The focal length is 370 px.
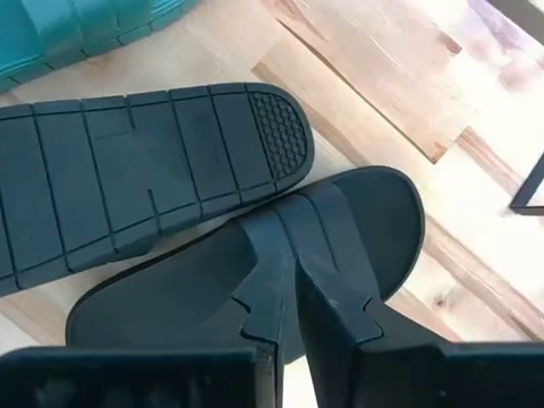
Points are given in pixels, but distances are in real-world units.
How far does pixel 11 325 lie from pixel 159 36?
237mm

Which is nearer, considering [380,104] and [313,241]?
[313,241]

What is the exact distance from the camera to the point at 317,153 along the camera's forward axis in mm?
286

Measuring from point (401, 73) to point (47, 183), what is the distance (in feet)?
0.86

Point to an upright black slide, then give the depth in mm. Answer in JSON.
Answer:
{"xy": [356, 227], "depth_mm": 234}

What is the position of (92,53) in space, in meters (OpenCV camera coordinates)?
(-0.129, -0.108, 0.262)

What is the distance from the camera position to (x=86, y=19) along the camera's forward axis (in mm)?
226

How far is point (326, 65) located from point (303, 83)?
0.079 feet

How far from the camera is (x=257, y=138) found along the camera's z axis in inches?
9.47

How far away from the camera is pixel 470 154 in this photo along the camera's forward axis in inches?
11.74

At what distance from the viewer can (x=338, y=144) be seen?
28.8 cm

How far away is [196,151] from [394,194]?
0.452ft

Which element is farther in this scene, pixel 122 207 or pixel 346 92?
pixel 346 92

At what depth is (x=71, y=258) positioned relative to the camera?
0.651 feet

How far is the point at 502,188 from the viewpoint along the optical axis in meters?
0.30

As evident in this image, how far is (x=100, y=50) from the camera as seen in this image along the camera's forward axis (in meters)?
0.26

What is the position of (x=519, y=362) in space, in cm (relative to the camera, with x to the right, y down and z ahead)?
(2.5, 1.6, 3.7)
